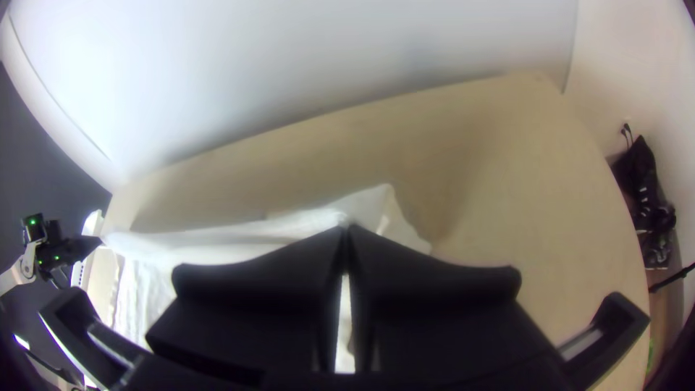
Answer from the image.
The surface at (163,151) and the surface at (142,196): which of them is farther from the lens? The more distant is the surface at (163,151).
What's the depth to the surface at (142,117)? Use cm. Looks like 59 centimetres.
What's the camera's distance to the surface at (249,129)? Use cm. The camera is 65 centimetres from the surface at (249,129).
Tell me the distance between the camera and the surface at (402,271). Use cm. I'd say 5 centimetres.
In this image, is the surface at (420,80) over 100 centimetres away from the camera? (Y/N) N
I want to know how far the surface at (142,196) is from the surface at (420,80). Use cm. ~73 centimetres
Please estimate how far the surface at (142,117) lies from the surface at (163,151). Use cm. Around 17 centimetres, point to point.
